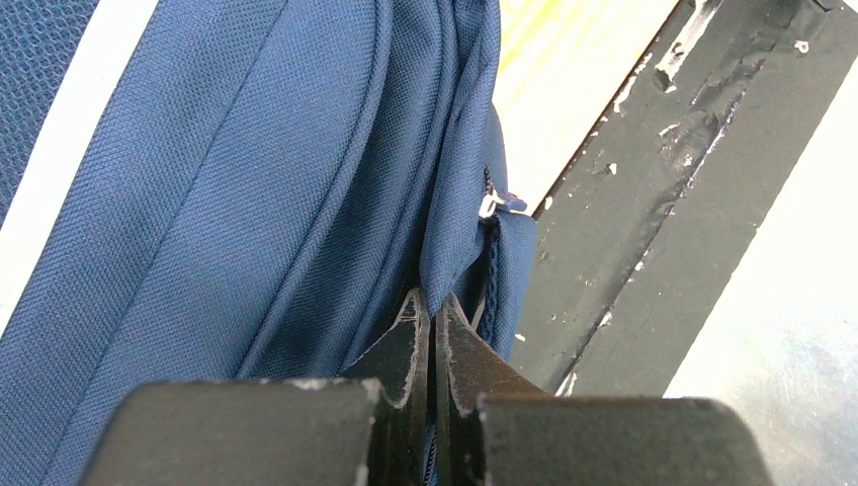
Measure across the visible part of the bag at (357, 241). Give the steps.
Physical span ≈ 14.1 cm
Opposite edges: (47, 241), (534, 241)
Span in the image = 534 - 47 = 487 px
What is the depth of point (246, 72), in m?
0.10
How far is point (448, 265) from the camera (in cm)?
12.2
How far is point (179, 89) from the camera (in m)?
0.10
